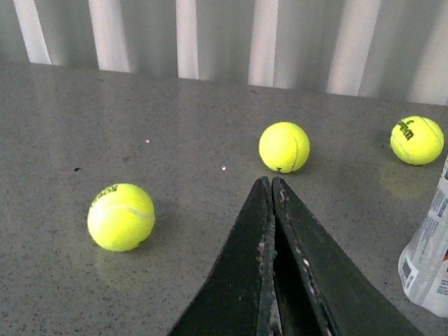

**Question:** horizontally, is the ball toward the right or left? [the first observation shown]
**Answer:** Left.

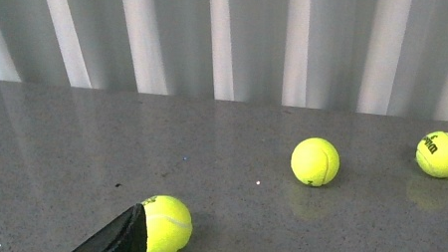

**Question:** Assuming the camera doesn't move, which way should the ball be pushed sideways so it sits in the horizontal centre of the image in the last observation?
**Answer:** Left.

